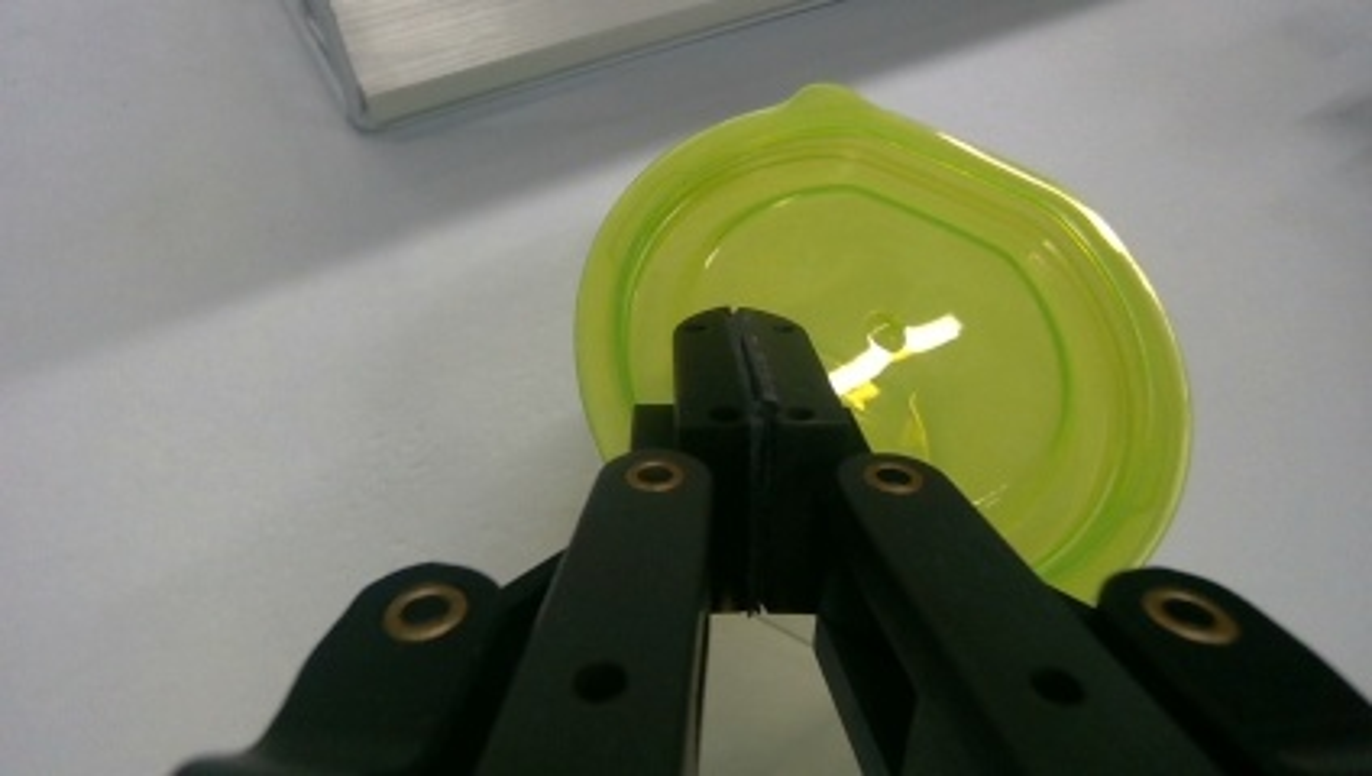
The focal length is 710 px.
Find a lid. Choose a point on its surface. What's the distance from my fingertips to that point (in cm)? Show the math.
Where the fingertips would meet: pixel (748, 400), depth ≈ 11.2 cm
Lid: pixel (972, 373), depth ≈ 17.0 cm
Forward = object depth − fingertip depth = 17.0 − 11.2 = 5.8 cm
Right of the fingertips ≈ 5.9 cm
Down from the fingertips ≈ -0.6 cm
Straight-line distance = √(forward² + right² + down²) = √(5.8² + 5.9² + (-0.6)²) = 8.3 cm
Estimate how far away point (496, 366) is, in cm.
17.6
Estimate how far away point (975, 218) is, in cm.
17.4
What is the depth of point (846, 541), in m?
0.077
